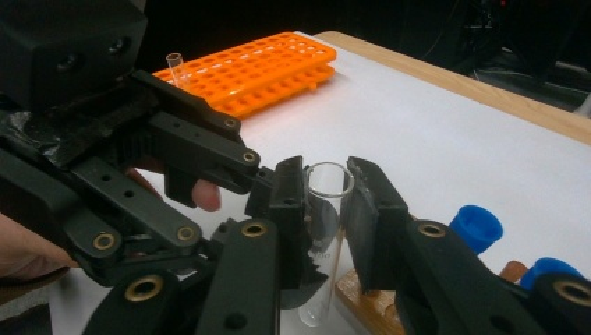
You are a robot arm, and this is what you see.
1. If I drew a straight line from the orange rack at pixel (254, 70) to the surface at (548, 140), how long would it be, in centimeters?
35.6 cm.
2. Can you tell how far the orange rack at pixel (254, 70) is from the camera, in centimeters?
40.2 cm.
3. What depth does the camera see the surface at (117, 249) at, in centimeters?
9.9 cm.
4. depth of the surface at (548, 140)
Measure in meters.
0.334 m.
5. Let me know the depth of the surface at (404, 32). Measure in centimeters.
149.6 cm.
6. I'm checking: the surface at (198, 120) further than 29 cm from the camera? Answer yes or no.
No.
